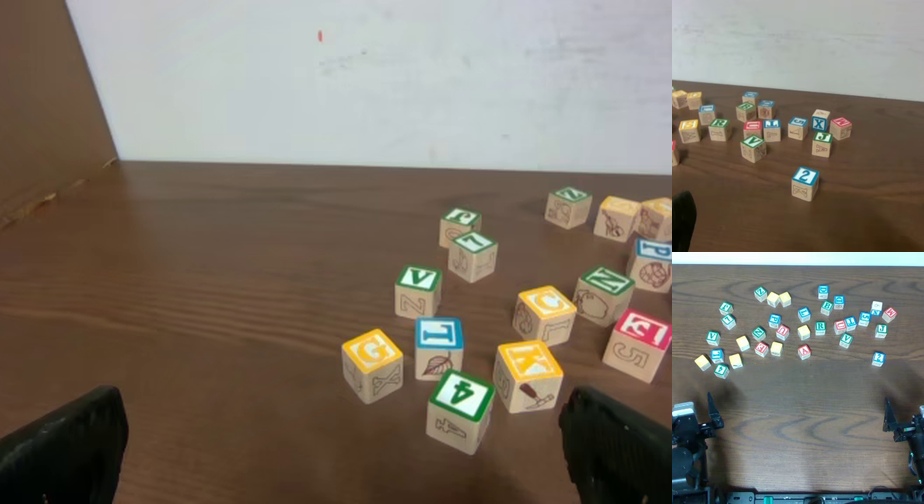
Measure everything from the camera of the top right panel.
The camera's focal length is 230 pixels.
I want the depth gap: how far behind point (x=915, y=209) is the white wall at pixel (x=806, y=42) (cm)? Say it as you would aloud.

Twenty-seven centimetres

Estimate, in the real 3D scene, the distance from the white wall at pixel (x=806, y=42) to point (x=915, y=209). Report lengths in cm. Say it as you would aloud.

Forty-four centimetres

Which is nearest the camera out of point (x=917, y=191) and point (x=869, y=62)?

Point (x=917, y=191)

Compute the depth of point (x=812, y=196) in camera coordinates. Report lengths in cm. Say it as you would aloud.

Thirty-one centimetres

